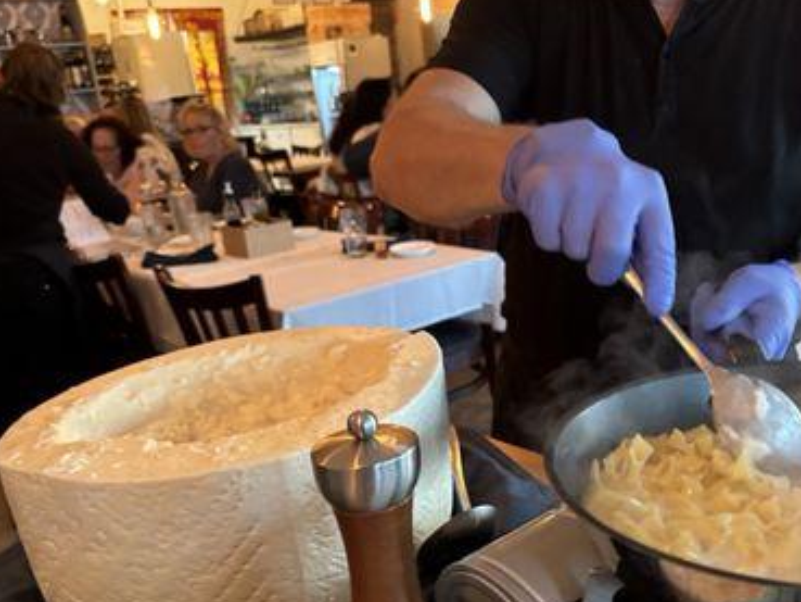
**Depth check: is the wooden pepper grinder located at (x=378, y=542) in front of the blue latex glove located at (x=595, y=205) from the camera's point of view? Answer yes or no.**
Yes.

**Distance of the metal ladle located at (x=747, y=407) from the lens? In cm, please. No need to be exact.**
85 centimetres.

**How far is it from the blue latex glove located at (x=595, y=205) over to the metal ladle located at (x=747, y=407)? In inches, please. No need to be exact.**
Just about 7 inches.

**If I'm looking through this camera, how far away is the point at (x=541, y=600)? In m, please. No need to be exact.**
Approximately 0.79 metres.

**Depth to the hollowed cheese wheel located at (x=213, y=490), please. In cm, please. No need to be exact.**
I'd say 81 centimetres.

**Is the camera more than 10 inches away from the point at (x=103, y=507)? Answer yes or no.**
Yes.

